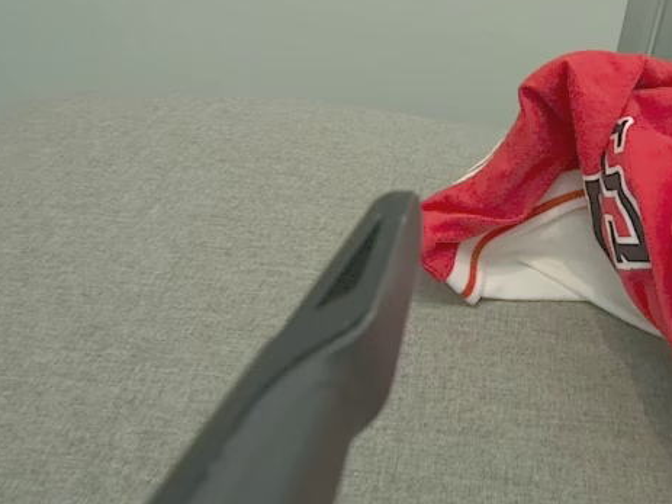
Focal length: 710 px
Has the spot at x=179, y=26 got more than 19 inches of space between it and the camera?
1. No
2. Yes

2

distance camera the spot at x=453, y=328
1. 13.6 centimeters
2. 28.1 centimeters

2

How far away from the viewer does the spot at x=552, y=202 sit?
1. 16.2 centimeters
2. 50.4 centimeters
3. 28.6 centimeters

3

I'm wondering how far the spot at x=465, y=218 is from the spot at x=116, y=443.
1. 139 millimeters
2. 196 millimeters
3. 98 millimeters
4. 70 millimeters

1

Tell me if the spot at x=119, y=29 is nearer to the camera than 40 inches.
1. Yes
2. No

1

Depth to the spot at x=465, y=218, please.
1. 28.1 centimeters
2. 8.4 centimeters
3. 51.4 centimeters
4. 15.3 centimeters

1

